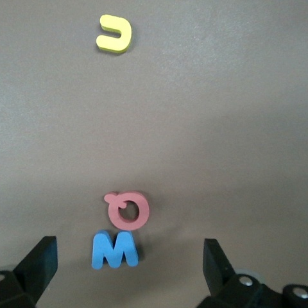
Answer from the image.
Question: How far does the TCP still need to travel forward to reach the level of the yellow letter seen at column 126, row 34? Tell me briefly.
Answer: 27 mm ahead.

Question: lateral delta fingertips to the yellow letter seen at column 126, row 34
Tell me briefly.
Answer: Close to 4 mm left.

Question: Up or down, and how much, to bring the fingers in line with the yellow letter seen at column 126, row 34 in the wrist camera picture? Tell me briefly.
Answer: Offset is 148 mm up.

